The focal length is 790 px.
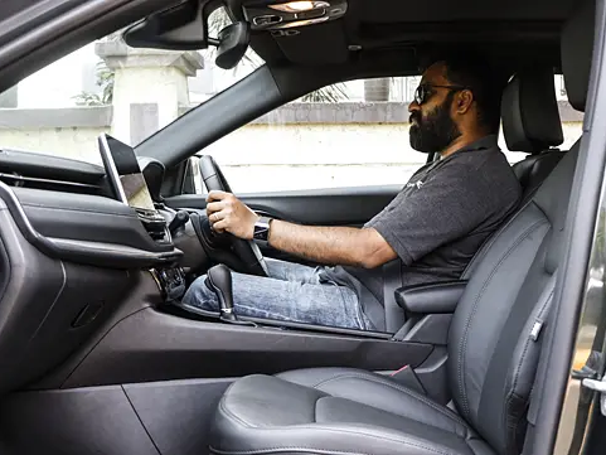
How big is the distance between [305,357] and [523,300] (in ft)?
2.10

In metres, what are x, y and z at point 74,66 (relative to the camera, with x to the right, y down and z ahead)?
(-0.45, -0.32, 1.59)

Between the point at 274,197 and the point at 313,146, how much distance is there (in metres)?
1.78

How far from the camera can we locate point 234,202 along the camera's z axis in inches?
89.7

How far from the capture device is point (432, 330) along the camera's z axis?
6.93 feet

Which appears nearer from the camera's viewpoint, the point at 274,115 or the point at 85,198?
the point at 85,198

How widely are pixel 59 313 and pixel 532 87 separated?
5.19 ft

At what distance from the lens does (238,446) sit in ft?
4.80

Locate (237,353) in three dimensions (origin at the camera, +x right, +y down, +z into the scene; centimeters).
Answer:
(-16, 31, 196)

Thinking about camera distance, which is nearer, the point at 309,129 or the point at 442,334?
the point at 442,334

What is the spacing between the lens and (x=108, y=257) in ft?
5.06

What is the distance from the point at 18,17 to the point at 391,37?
1.63 meters

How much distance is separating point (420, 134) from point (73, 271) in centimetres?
148

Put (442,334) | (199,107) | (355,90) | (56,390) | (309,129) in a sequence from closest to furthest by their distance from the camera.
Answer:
(56,390), (442,334), (199,107), (355,90), (309,129)

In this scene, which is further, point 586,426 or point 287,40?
point 287,40

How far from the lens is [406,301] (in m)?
2.11

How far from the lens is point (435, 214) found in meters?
2.23

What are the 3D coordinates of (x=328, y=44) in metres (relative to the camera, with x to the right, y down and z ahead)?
(0.08, -0.60, 2.60)

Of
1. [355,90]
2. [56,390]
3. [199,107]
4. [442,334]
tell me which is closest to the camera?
[56,390]

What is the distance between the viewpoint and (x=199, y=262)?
234 cm

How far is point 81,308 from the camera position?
5.22 ft

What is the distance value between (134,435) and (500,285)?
913mm

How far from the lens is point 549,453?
1199mm
